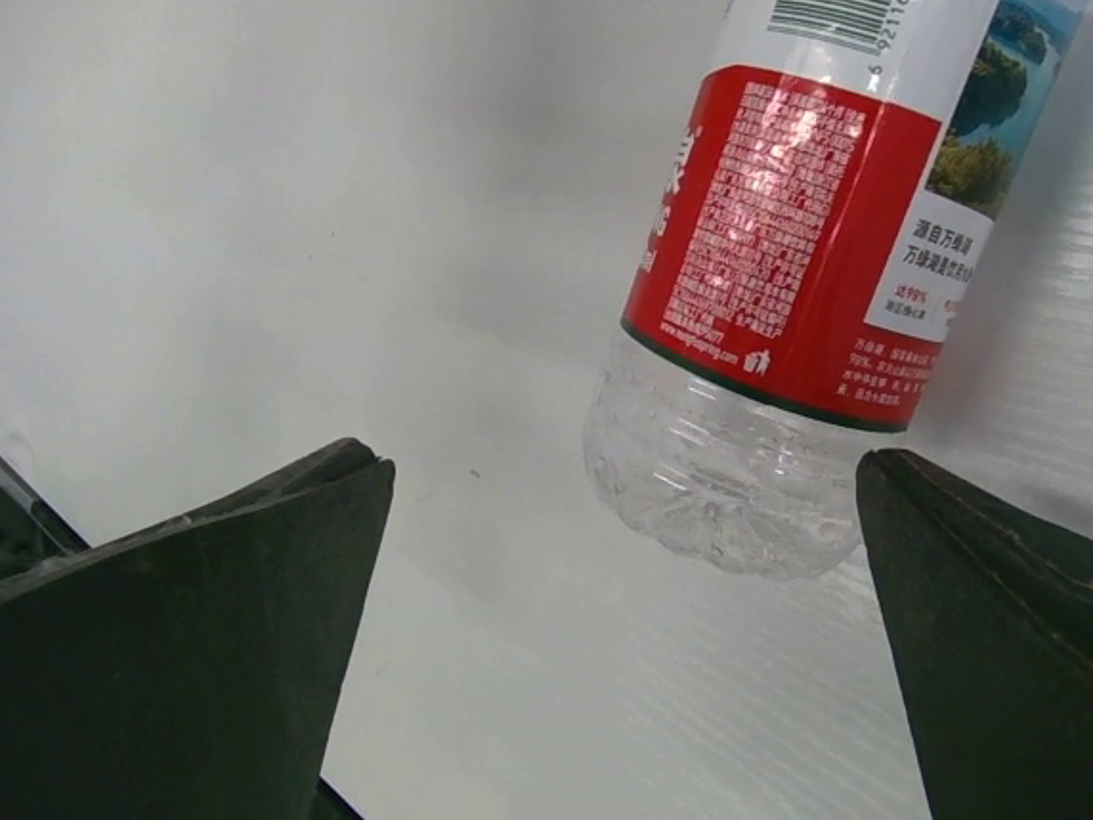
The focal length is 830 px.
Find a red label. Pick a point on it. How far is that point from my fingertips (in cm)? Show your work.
Where the fingertips would meet: pixel (619, 459), depth ≈ 14.9 cm
Red label: pixel (805, 155), depth ≈ 13.5 cm
Ahead = object depth - fingertip depth = 13.5 - 14.9 = -1.4 cm
Right of the fingertips ≈ 3.1 cm
Down from the fingertips ≈ -5.1 cm
Straight-line distance = sqrt(ahead^2 + right^2 + down^2) = sqrt((-1.4)^2 + 3.1^2 + (-5.1)^2) = 6.1 cm
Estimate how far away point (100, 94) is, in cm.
45.1
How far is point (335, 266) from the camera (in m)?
0.317
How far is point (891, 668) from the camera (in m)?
0.188
